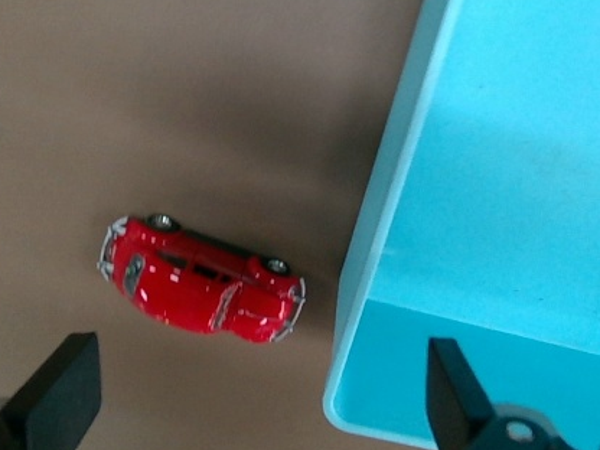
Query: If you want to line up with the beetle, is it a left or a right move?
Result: left
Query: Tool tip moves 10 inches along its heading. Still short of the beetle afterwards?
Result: nope
